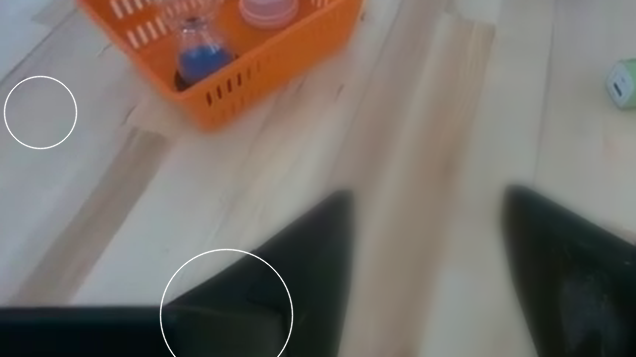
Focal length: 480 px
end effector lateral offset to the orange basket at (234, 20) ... 127 mm left
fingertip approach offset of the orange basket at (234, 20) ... 264 mm
